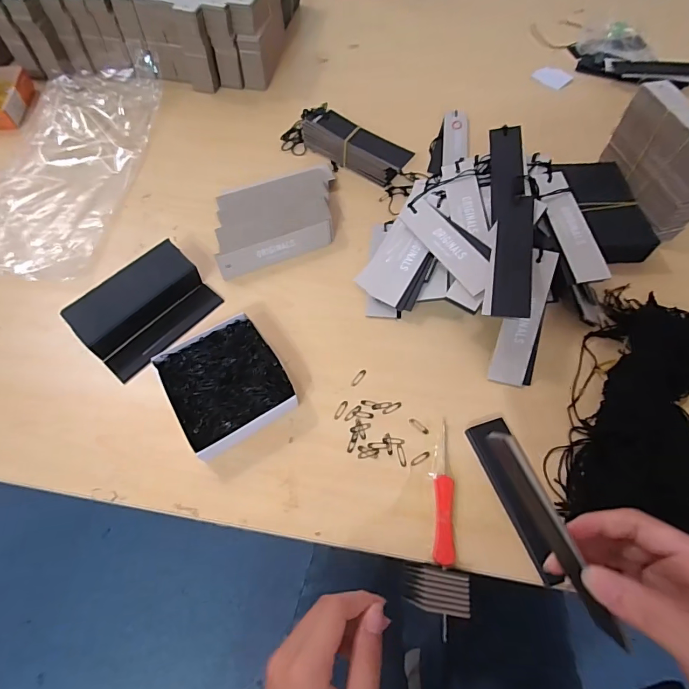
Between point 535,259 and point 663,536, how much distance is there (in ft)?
0.749

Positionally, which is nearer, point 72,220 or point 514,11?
point 72,220

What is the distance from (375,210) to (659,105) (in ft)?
1.014

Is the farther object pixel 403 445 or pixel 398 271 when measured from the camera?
pixel 398 271

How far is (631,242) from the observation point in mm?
460

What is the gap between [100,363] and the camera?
39.0 centimetres

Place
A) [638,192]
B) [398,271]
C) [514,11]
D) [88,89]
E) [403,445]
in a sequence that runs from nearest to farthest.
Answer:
[403,445] < [398,271] < [638,192] < [88,89] < [514,11]

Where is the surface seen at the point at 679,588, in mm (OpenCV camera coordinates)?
(191, 139, 246)

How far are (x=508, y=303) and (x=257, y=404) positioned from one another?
233mm

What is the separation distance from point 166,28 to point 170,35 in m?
0.012

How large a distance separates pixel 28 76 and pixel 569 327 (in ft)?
2.619

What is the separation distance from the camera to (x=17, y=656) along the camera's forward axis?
85.8cm

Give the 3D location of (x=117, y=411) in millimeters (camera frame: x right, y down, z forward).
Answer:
(-209, 62, 377)

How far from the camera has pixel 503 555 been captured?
12.91 inches

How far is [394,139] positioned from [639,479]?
47.5cm

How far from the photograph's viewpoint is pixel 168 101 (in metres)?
0.574

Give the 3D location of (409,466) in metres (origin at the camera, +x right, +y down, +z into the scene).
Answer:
(0.055, 0.104, 0.359)

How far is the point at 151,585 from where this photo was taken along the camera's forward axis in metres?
0.936

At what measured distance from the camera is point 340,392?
0.389 metres

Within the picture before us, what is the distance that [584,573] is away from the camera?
238mm

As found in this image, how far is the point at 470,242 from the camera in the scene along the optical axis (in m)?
0.399

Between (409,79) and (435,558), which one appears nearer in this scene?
(435,558)

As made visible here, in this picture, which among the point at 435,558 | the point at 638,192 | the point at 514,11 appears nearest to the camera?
the point at 435,558
